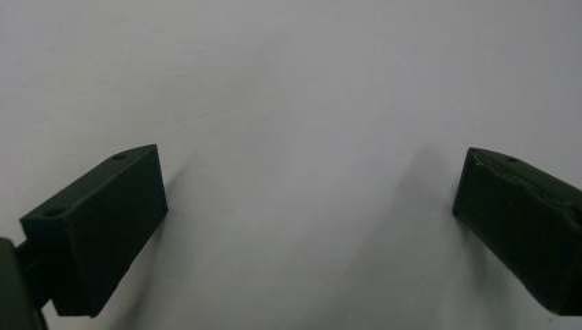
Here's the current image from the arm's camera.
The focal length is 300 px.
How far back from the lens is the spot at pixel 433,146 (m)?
The spot at pixel 433,146 sits about 0.108 meters away.
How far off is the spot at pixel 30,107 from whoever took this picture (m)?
Depth: 0.111 meters.
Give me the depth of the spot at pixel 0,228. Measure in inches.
The depth is 3.7 inches.
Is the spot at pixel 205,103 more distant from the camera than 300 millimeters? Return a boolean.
false
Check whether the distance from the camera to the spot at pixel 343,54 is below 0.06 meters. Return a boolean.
false
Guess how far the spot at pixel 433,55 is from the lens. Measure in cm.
Roughly 12.5 centimeters from the viewpoint.
